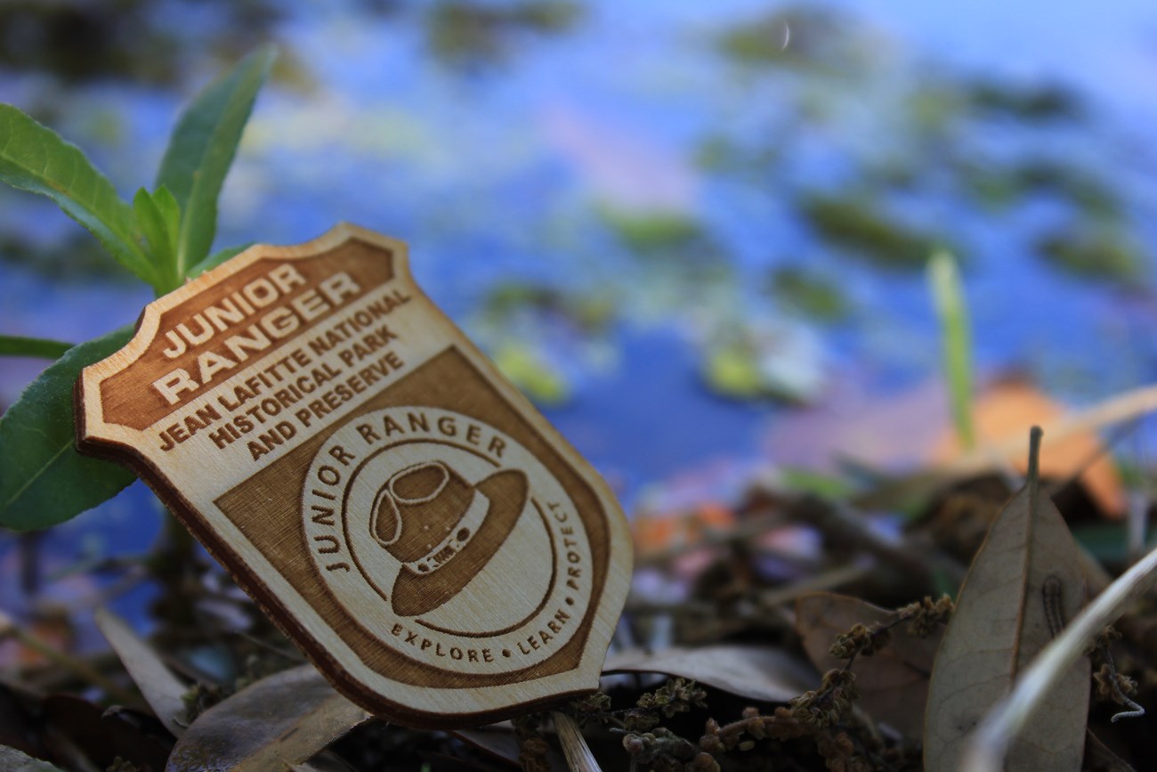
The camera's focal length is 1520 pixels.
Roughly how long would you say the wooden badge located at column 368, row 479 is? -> I'd guess 6.6 centimeters.
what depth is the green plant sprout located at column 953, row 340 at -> Looks like 26.7 centimeters.
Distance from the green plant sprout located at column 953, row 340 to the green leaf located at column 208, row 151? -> 13.6 centimeters or so.
